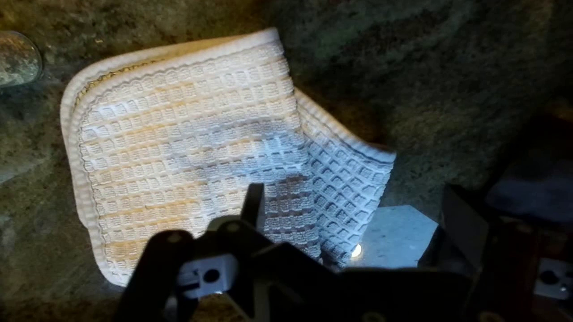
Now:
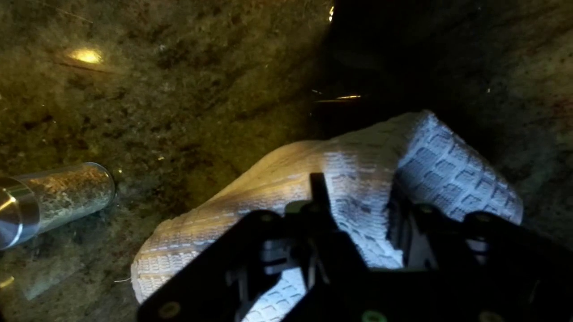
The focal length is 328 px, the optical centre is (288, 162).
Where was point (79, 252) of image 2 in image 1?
[23, 128]
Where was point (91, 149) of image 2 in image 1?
[7, 16]
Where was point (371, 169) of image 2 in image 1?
moved
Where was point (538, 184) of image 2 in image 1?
[455, 26]
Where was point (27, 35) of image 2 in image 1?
out of view
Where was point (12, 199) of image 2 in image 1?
out of view
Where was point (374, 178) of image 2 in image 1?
moved
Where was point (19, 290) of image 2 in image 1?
out of view
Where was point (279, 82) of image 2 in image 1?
out of view
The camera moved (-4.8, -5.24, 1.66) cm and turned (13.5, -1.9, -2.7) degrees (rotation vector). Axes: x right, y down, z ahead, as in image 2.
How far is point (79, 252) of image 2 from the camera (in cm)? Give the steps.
Match in image 1: (23, 128)
Lens distortion: small
With the camera's turn undone = (23, 128) rotated by (-13.5, 1.9, 2.7) degrees = (41, 194)
Shift in y = 194 - 252 = -58 px
Pixels from centre = 194 - 162 = 32 px
Depth = (focal length × move down - pixels from centre × move ahead) / shift = (328 × (-5.24) - 32 × 1.66) / (-58) = (-1718.72 - 53.12) / (-58) = -1771.84 / (-58) = 30.5 cm
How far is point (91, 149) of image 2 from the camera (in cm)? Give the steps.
Match in image 1: (7, 16)
Lens distortion: small
With the camera's turn undone = (7, 16) rotated by (-13.5, 1.9, 2.7) degrees = (50, 92)
Shift in y = 92 - 149 = -57 px
Pixels from centre = 92 - 162 = -70 px
Depth = (focal length × move down - pixels from centre × move ahead) / shift = (328 × (-5.24) - (-70) × 1.66) / (-57) = (-1718.72 - (-116.2)) / (-57) = -1602.52 / (-57) = 28.1 cm
